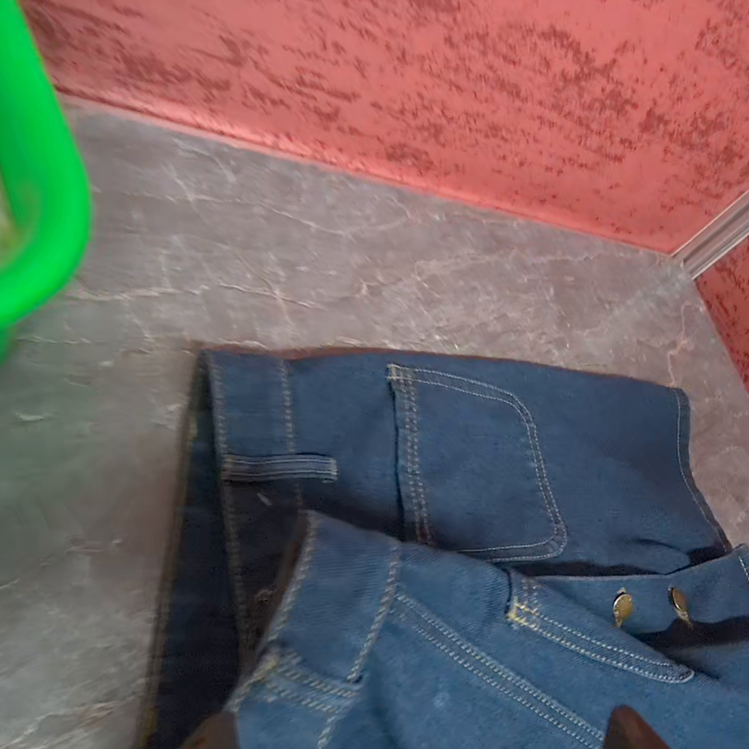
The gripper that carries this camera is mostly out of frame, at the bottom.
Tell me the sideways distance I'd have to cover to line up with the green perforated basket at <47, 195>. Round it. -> Left 0.13 m.
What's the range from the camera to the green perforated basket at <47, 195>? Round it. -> ~0.18 m.
